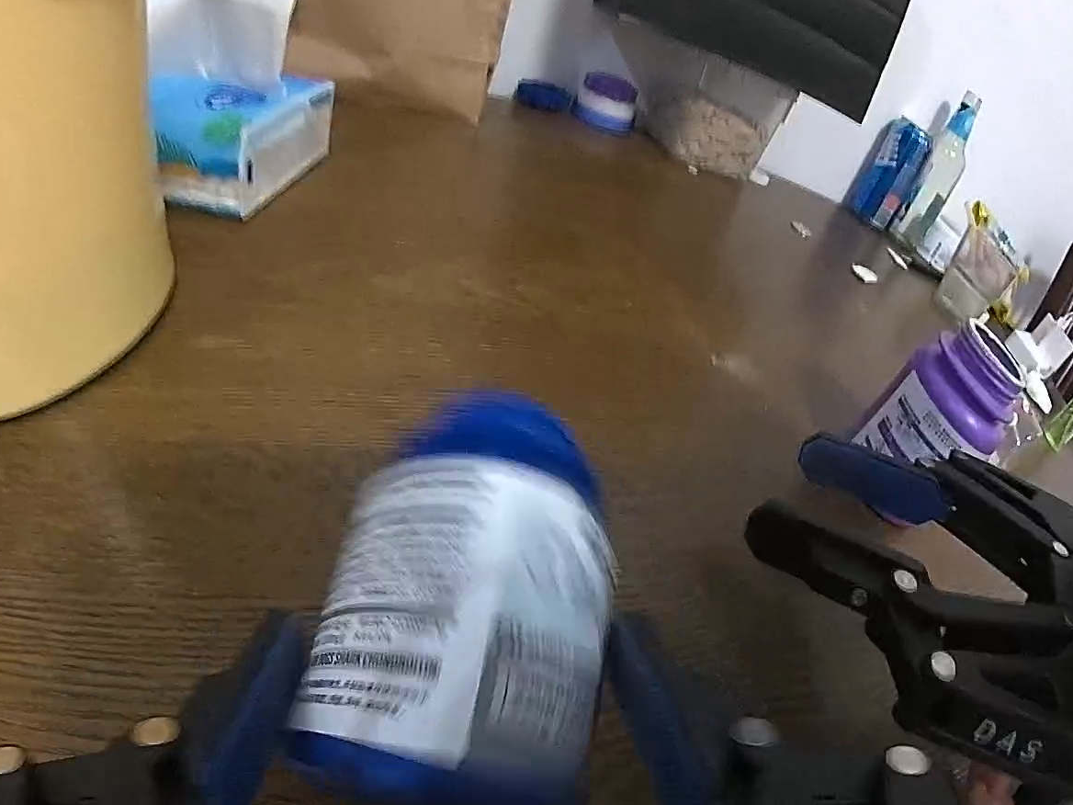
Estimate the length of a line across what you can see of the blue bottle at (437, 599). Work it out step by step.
True size ≈ 5.6 cm
Opposite edges: (331, 585), (608, 622)
Size in the image = sqrt((608 - 331)^2 + (622 - 585)^2) = 279 px
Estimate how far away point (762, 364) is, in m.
0.271
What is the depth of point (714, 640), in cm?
17.1
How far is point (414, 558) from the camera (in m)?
0.106
